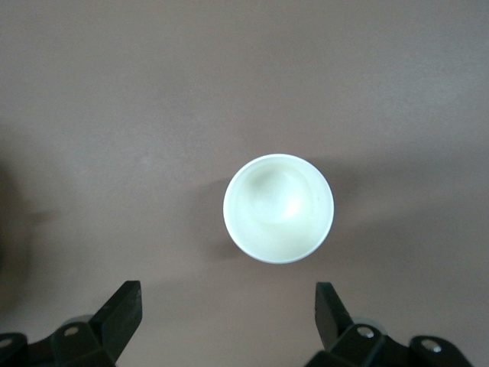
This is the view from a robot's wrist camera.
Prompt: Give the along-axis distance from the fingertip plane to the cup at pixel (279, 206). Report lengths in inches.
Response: Looks like 4.8 inches.

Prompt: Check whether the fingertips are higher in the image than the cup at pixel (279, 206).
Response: No.

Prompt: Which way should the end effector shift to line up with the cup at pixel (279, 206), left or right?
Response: right

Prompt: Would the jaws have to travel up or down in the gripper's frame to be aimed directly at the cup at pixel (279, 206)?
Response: Move the gripper up.

